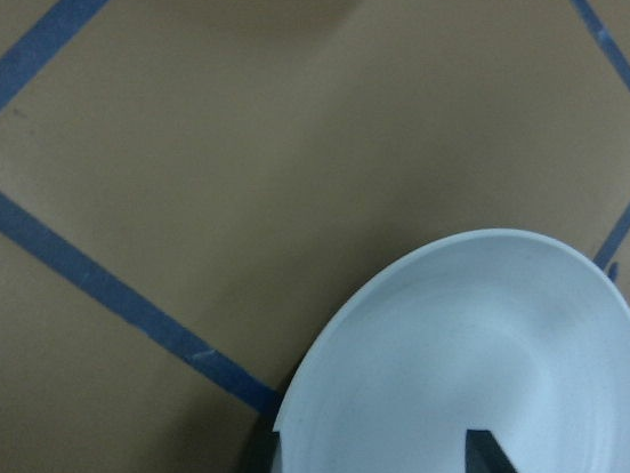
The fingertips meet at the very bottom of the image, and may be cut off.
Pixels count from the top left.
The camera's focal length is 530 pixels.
the plate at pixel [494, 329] in-plane TCP correction: 0.061 meters to the right / 0.020 meters up
